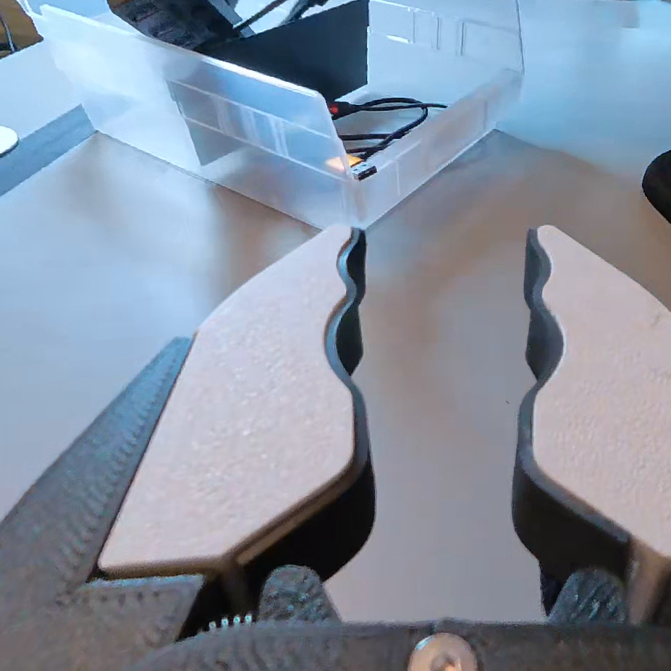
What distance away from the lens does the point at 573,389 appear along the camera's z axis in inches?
3.16

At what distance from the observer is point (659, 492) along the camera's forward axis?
0.066 metres

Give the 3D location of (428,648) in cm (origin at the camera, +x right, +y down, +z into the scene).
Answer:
(0.9, 2.7, 5.5)

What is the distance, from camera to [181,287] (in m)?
0.353

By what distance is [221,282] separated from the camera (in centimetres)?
35.2

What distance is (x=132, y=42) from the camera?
1.190 ft

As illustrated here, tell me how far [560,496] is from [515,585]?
6.63 inches

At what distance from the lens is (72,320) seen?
344mm

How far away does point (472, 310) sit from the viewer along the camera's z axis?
313 millimetres

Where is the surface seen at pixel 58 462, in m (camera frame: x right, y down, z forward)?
(-0.033, 0.015, 0.082)

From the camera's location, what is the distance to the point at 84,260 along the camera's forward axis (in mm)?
380

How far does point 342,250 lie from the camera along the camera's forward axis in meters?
0.116

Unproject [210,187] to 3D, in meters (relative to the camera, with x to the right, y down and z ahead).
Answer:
(-0.083, -0.107, 0.424)
